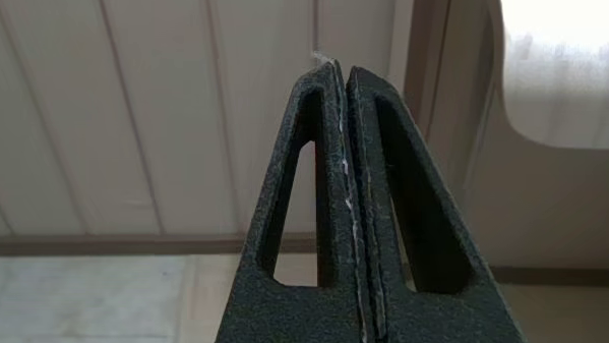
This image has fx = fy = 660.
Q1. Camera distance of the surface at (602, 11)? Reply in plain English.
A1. Along the camera's viewing axis, the surface at (602, 11) is 37.6 centimeters out.

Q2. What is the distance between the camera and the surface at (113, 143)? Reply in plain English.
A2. The surface at (113, 143) sits 105.8 centimeters from the camera.

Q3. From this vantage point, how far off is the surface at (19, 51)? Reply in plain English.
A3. Along the camera's viewing axis, the surface at (19, 51) is 90.9 centimeters out.

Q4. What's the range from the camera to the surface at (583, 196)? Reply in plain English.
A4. In camera coordinates, the surface at (583, 196) has a depth of 103.5 centimeters.

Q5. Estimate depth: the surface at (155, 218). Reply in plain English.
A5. The surface at (155, 218) sits 121.6 centimeters from the camera.

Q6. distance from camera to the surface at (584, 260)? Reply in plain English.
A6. The depth of the surface at (584, 260) is 116.8 centimeters.

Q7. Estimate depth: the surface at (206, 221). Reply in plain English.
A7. The distance from the camera to the surface at (206, 221) is 122.2 centimeters.

